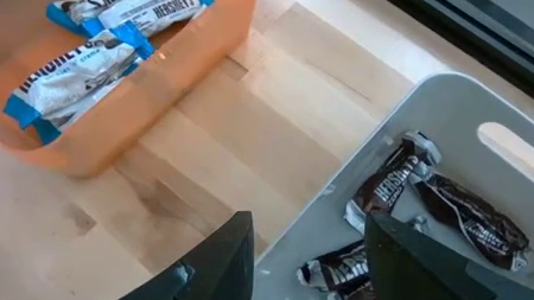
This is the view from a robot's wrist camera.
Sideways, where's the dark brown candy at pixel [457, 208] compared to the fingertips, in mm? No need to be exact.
Right 95 mm.
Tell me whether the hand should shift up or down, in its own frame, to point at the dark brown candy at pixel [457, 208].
Down.
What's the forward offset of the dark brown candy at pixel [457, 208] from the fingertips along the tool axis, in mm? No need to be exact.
About 113 mm.
